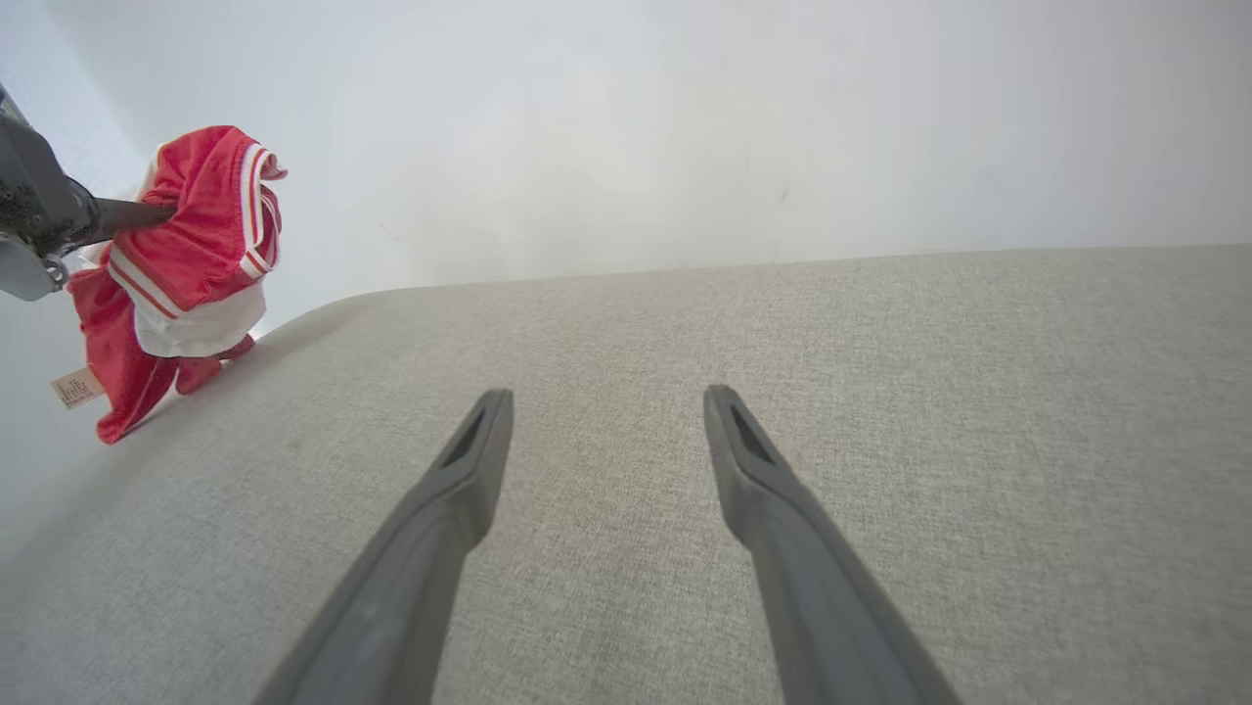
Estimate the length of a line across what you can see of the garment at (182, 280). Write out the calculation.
True size ≈ 24.2 cm
Edge pixels: (106, 393), (269, 153)
Size in the image = √((269 − 106)² + (393 − 153)²) = 290 px
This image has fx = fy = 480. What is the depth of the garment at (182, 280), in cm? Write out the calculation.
Distance = focal length × true size / size in the image = 480 × 24.2 / 290 = 40.1 cm
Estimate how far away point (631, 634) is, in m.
0.14
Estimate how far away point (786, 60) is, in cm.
42.5
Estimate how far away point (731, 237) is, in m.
0.53
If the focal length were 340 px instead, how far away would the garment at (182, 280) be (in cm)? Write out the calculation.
Distance = focal length × true size / size in the image = 340 × 24.2 / 290 = 28.4 cm
